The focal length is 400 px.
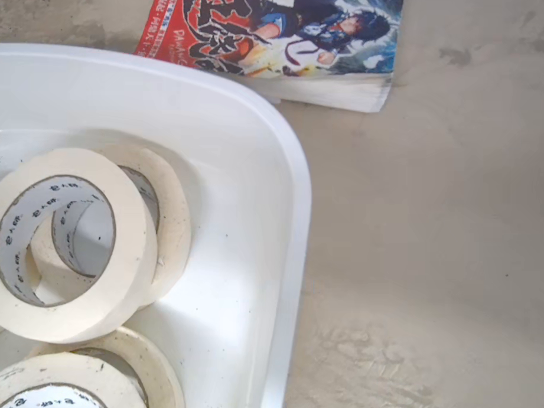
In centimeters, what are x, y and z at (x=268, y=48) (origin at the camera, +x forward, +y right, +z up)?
(35.1, -0.8, 11.6)

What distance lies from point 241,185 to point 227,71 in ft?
0.305

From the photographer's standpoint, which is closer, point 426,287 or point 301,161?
point 301,161

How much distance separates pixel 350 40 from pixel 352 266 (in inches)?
6.53

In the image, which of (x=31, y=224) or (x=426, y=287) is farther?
(x=426, y=287)

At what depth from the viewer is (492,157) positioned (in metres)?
0.346

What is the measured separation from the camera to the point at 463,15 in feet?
1.294

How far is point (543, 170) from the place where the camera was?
344 millimetres

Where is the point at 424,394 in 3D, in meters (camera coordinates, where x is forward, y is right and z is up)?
(0.279, 0.092, -0.113)

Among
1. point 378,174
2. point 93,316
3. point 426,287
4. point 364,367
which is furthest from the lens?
point 378,174

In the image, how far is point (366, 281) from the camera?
0.304 metres

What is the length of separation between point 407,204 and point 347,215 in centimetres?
4.2

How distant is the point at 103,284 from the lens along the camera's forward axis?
210 mm

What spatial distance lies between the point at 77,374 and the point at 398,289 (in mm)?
219

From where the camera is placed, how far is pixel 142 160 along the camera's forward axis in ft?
0.934

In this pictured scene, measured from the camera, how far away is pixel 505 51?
0.382m

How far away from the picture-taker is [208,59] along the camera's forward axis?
1.129ft

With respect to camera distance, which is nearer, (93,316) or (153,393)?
(93,316)

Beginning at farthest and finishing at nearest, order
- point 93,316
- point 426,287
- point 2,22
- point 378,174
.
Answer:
point 2,22 > point 378,174 > point 426,287 > point 93,316

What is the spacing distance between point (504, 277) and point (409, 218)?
65 mm

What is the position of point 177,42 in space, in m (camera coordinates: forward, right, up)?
(0.354, -0.084, 0.131)

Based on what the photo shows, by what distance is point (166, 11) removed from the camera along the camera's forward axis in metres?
0.369

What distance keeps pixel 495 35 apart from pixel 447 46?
1.36 inches
